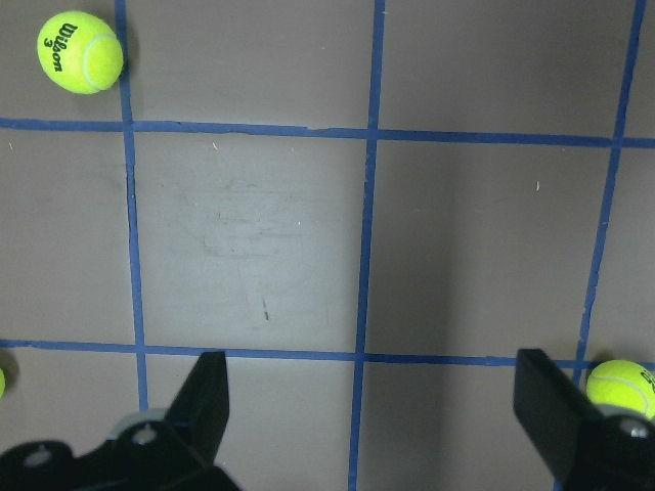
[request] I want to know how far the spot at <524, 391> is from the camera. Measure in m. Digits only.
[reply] 0.137
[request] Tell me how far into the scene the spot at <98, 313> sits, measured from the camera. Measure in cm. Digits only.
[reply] 51.3
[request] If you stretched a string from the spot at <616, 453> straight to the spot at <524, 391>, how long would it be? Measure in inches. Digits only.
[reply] 1.8
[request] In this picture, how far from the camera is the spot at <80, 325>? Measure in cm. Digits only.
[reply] 51.7
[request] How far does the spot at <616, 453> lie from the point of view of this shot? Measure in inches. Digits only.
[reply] 3.6
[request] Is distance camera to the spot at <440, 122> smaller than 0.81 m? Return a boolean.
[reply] true
